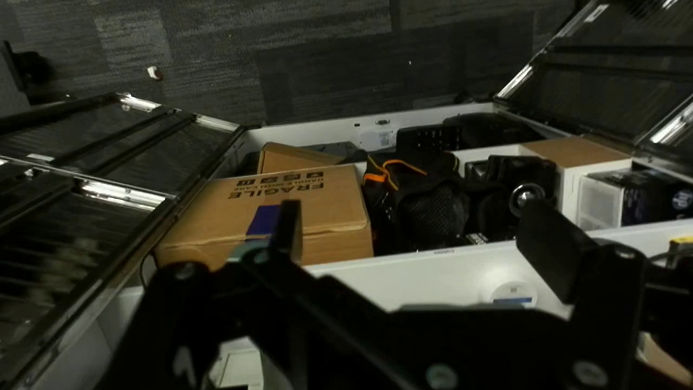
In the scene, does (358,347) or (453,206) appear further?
(453,206)

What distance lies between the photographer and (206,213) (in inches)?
27.28

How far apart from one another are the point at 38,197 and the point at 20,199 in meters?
0.020

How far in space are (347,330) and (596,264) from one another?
76mm

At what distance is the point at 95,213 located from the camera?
1.891 feet

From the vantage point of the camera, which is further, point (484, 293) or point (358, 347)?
point (484, 293)

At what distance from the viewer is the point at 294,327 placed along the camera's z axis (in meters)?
0.096

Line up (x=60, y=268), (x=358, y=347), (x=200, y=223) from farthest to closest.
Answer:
(x=200, y=223) > (x=60, y=268) > (x=358, y=347)

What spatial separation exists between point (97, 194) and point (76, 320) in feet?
0.912

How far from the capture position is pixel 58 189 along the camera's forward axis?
0.599 metres

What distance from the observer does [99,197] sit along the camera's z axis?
0.620 m

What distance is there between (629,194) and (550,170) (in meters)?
0.113

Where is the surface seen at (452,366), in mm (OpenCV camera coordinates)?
(18, 30, 70)

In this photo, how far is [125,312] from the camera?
523 millimetres

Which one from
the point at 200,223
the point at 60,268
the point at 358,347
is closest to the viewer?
the point at 358,347

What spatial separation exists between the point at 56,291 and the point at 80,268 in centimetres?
4.5

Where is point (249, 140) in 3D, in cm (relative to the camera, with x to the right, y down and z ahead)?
(-26.9, -15.5, 109.4)

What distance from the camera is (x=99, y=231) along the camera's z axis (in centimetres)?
53.8

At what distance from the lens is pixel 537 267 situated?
149 mm

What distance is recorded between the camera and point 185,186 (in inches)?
28.07

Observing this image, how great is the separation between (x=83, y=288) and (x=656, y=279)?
0.499 meters

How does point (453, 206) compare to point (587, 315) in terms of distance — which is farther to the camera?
point (453, 206)

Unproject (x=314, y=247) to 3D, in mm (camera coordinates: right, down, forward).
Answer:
(-45, 69, 541)
